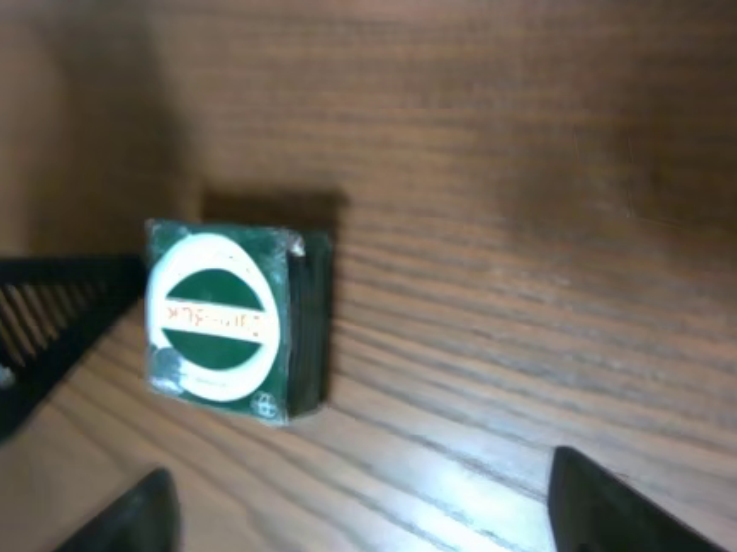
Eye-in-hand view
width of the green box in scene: 6.5 centimeters
